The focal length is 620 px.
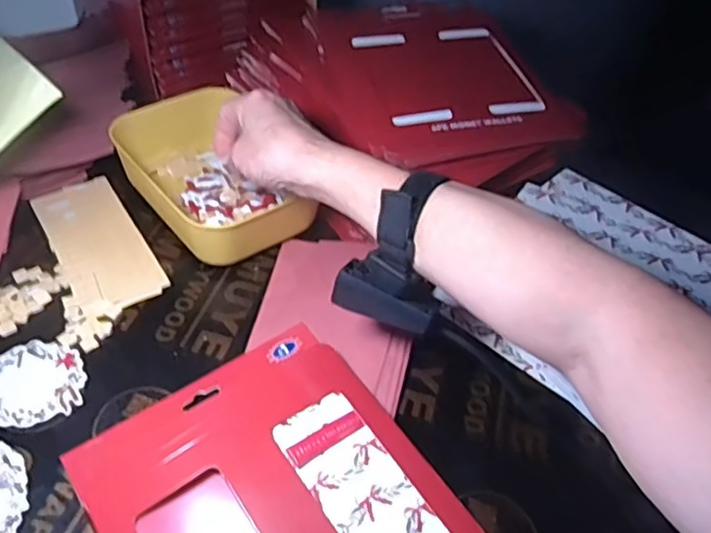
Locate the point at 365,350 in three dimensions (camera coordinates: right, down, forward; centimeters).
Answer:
(0.8, 6.4, 47.1)

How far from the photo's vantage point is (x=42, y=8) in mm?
762

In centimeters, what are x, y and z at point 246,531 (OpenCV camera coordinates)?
(-6.5, 15.9, 36.8)

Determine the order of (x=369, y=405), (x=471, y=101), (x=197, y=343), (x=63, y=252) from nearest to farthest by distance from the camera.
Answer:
(x=369, y=405)
(x=197, y=343)
(x=63, y=252)
(x=471, y=101)

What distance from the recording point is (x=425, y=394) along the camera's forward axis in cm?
46.2

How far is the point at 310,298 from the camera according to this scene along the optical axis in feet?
1.68

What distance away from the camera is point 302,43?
64.9 centimetres

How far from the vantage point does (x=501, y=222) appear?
1.134 ft

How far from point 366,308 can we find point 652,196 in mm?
586

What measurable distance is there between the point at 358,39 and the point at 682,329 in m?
0.48

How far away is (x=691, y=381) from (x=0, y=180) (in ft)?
1.84

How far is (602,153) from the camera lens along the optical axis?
2.869 ft

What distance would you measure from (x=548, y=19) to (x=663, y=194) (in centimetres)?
27.8

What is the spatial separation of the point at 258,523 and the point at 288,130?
0.862 feet

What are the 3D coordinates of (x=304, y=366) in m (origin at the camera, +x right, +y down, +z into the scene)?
(-0.038, 0.074, 0.456)

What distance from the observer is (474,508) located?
0.41 meters

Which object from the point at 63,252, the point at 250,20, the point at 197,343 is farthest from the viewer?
the point at 250,20

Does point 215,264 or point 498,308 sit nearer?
point 498,308

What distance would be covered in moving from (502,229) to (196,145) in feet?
1.29

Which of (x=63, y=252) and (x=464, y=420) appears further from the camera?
(x=63, y=252)

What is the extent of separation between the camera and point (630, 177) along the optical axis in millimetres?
868

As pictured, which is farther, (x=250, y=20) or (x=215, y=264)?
(x=250, y=20)

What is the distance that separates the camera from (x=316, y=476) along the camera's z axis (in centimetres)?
39.2
